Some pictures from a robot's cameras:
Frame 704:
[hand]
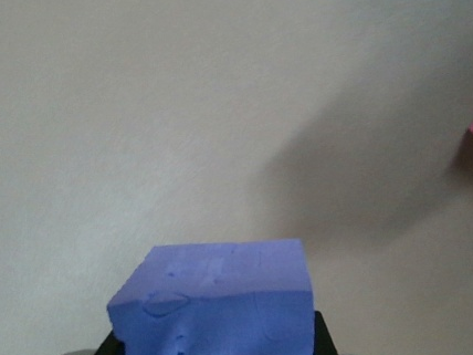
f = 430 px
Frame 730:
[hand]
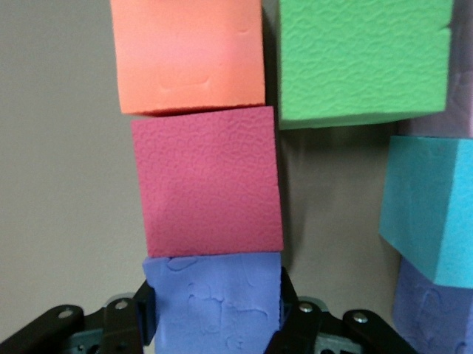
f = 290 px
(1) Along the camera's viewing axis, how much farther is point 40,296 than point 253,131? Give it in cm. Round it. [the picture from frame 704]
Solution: About 4 centimeters further away.
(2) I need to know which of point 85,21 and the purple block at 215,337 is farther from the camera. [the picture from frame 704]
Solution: Point 85,21 is farther.
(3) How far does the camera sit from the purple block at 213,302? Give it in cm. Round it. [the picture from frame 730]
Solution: Estimated at 12 centimeters.
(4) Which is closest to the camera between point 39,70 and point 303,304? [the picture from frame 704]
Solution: That would be point 303,304.
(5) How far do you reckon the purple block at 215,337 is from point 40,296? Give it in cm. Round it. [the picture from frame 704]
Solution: About 22 centimeters, straight-line.
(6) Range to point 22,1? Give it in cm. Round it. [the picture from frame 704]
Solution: It's about 26 centimeters away.
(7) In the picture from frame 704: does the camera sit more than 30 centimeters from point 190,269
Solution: No.
